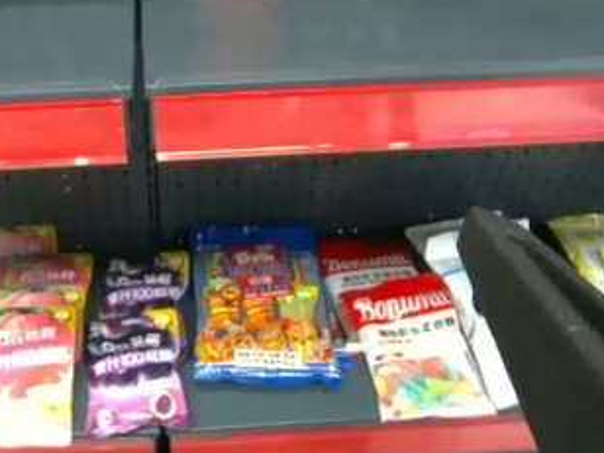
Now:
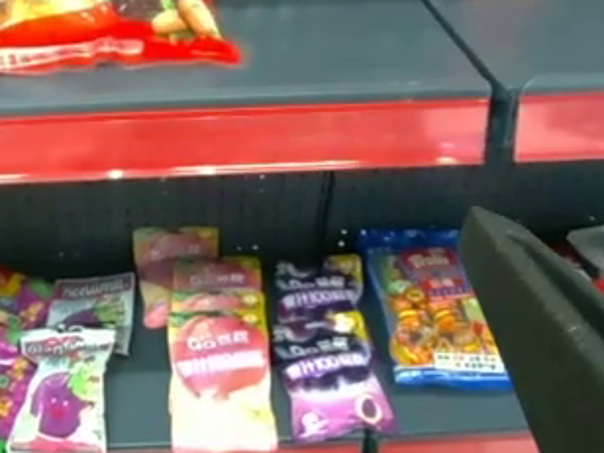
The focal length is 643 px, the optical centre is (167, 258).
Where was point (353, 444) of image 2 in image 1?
[147, 439]
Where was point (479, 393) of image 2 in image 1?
[276, 389]
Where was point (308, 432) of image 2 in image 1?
[100, 428]
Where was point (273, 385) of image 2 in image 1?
[76, 381]
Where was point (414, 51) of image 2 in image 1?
[85, 52]
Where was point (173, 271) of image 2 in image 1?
[7, 268]
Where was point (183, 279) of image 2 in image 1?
[14, 276]
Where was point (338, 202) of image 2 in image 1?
[166, 200]
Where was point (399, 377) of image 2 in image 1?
[198, 373]
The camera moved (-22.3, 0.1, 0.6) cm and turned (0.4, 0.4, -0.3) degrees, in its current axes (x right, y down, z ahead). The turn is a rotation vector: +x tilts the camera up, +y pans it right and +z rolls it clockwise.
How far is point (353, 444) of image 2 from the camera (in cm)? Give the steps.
In image 1: (147, 439)
Lens distortion: small
With the camera's turn undone = (147, 439) rotated by (-0.4, -0.4, 0.3) degrees = (141, 444)
Shift in x = 141 - 353 = -212 px
Pixels from centre = 141 - 167 = -26 px
Depth = (focal length * move right - pixels from centre * move ahead) / shift = (643 * (-22.3) - (-26) * 0.6) / (-212) = (-14338.9 - (-15.6)) / (-212) = -14323.3 / (-212) = 67.6 cm
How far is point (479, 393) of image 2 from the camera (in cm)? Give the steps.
In image 1: (276, 389)
Lens distortion: small
With the camera's turn undone = (276, 389) rotated by (-0.4, -0.4, 0.3) degrees = (271, 394)
Shift in x = 271 - 479 = -208 px
Pixels from centre = 271 - 167 = 104 px
Depth = (focal length * move right - pixels from centre * move ahead) / shift = (643 * (-22.3) - 104 * 0.6) / (-208) = (-14338.9 - 62.4) / (-208) = -14401.3 / (-208) = 69.2 cm
